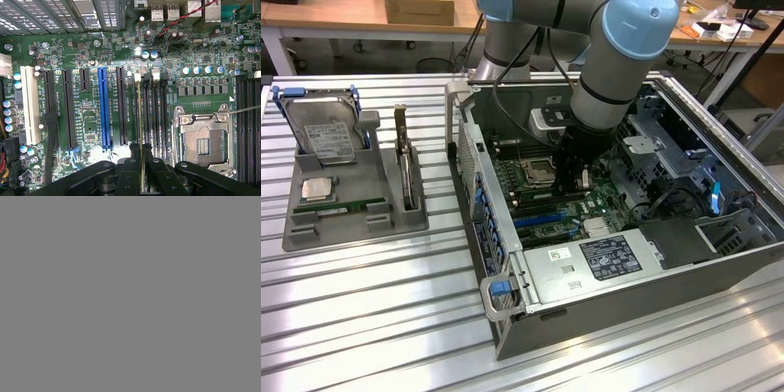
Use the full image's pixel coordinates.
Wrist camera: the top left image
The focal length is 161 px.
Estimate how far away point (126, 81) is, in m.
0.189
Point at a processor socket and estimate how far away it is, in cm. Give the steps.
Location: (202, 143)
Edge pixels: (172, 141), (232, 140)
Size in the image = √((232 - 172)² + (141 - 140)²) = 60 px
Physical size ≈ 7.6 cm
Distance = focal length × physical size / size in the image = 161 × 7.6 / 60 = 20.4 cm
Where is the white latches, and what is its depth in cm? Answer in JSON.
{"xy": [137, 77], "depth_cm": 17.2}
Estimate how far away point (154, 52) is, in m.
0.182
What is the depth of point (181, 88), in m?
0.190
